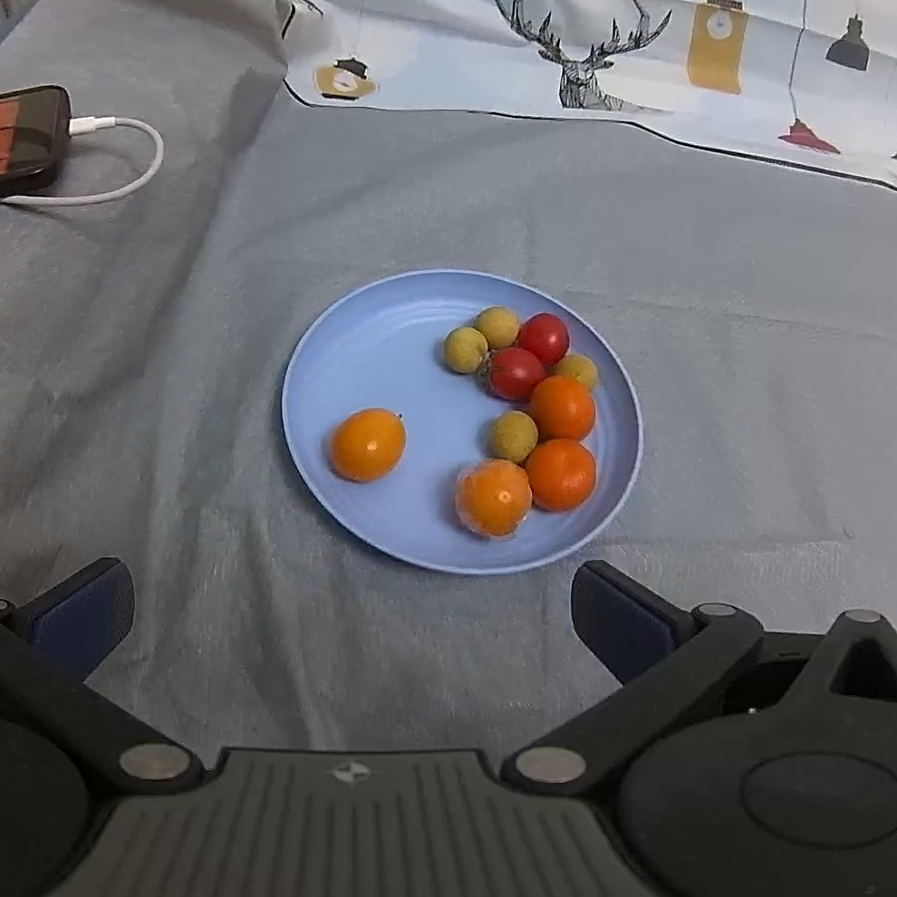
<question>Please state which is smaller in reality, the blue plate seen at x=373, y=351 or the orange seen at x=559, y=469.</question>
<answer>the orange</answer>
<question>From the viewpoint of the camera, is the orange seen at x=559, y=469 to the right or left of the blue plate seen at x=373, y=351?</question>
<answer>right</answer>
